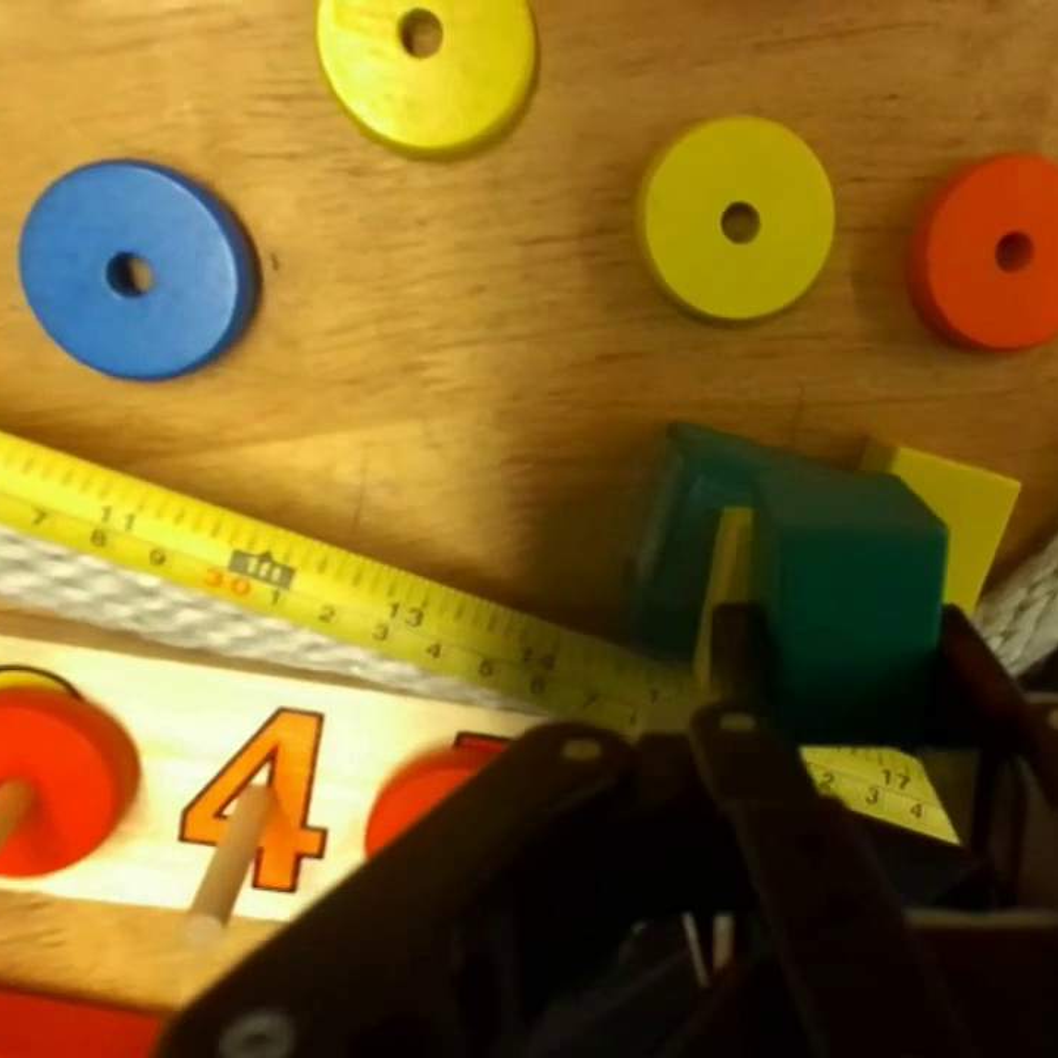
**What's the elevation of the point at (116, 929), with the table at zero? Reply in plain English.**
The point at (116, 929) is 0.000 metres above the table.

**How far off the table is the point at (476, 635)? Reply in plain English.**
The point at (476, 635) is 0.026 metres above the table.

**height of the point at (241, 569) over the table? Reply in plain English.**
The point at (241, 569) is 0.025 metres above the table.

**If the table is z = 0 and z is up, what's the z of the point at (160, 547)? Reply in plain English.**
Measured up from the table, the point at (160, 547) is at 0.025 metres.

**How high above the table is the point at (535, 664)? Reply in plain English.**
Measured up from the table, the point at (535, 664) is at 0.026 metres.

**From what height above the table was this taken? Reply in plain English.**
The lens's height over the table is 0.211 metres.

